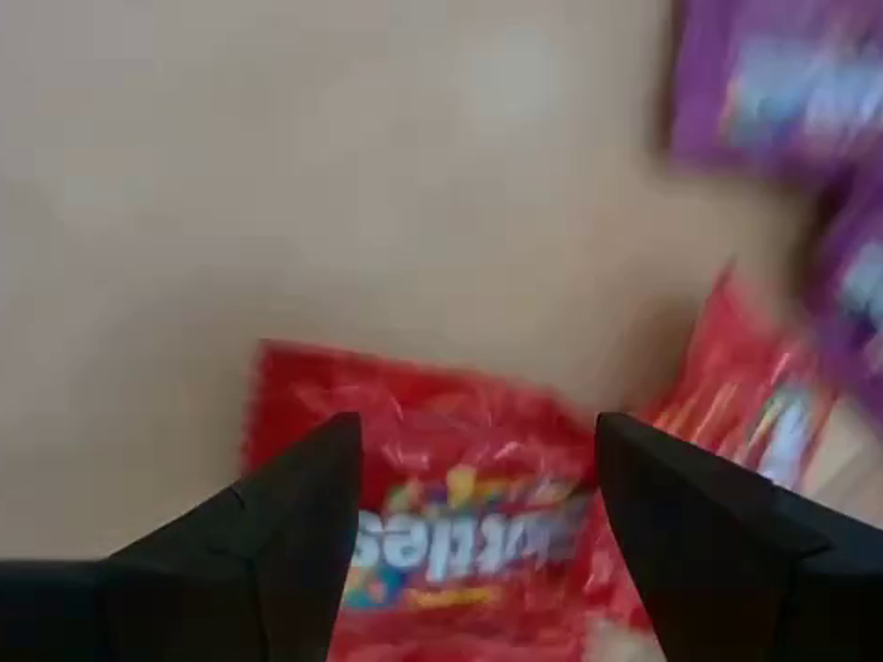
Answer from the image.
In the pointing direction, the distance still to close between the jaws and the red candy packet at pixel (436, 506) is 6 millimetres.
